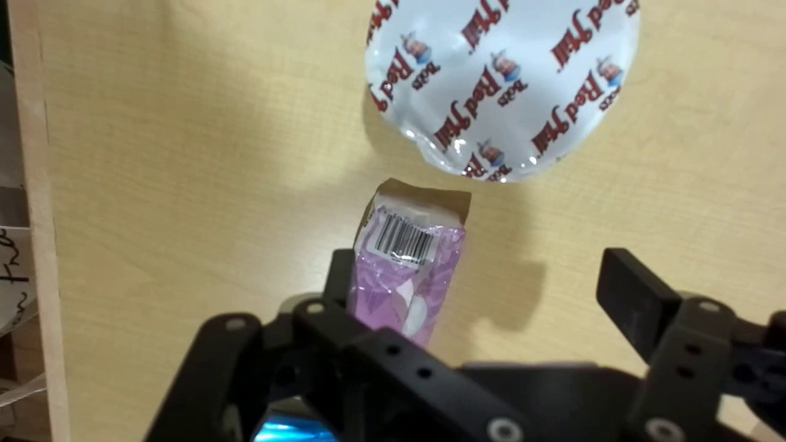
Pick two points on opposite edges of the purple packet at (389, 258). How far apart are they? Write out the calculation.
Real size ≈ 6.2 cm
Edge pixels: (355, 246), (449, 280)
Apparent size = √((449 − 355)² + (280 − 246)²) = 100 px
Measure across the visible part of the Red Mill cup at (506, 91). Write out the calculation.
Real size ≈ 9.4 cm
Edge pixels: (369, 91), (619, 91)
Apparent size = 619 − 369 = 250 px
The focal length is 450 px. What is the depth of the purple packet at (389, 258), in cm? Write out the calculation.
Distance = focal length × real size ÷ apparent size = 450 × 6.2 ÷ 100 = 27.9 cm
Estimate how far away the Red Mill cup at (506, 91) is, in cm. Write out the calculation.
Distance = focal length × real size ÷ apparent size = 450 × 9.4 ÷ 250 = 16.9 cm
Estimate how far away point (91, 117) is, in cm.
26.6
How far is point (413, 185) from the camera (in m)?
0.276
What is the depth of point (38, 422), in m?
1.550
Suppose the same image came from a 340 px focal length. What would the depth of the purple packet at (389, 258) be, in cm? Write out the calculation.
Distance = focal length × real size ÷ apparent size = 340 × 6.2 ÷ 100 = 21.1 cm
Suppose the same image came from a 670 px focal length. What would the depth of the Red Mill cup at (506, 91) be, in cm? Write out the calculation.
Distance = focal length × real size ÷ apparent size = 670 × 9.4 ÷ 250 = 25.2 cm
